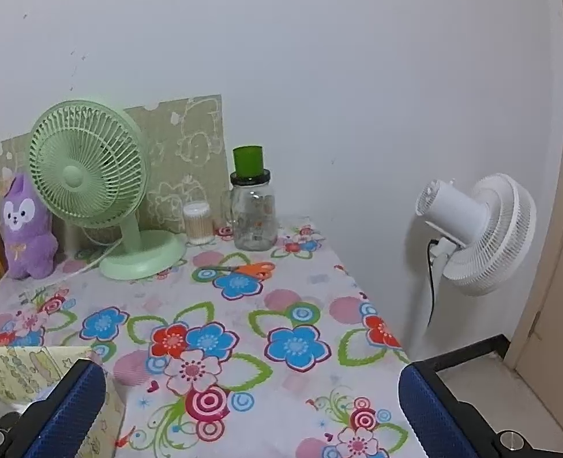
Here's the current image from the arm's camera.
By how much does the camera's distance to the white floor fan at (x=479, y=231) exceed its distance to point (x=355, y=287)? Reply in plain English. About 0.150 meters further away.
By how much does the camera's distance to point (x=156, y=260) exceed its distance to point (x=176, y=301)? Reply in plain English. About 0.091 meters further away.
By how much does the camera's distance to point (x=10, y=338) exceed its distance to the box at (x=23, y=375)? Reply in plain English. About 0.143 meters further away.
By how much does the camera's distance to point (x=406, y=101) exceed its distance to point (x=379, y=386)? Reply in plain English. About 0.399 meters further away.
Depth estimate for point (x=187, y=33), please. Reply in plain English. About 0.601 meters from the camera.
Taking depth into account, what's the distance between the white floor fan at (x=479, y=231) and the box at (x=23, y=375)? Reply in plain English. Around 0.830 meters.
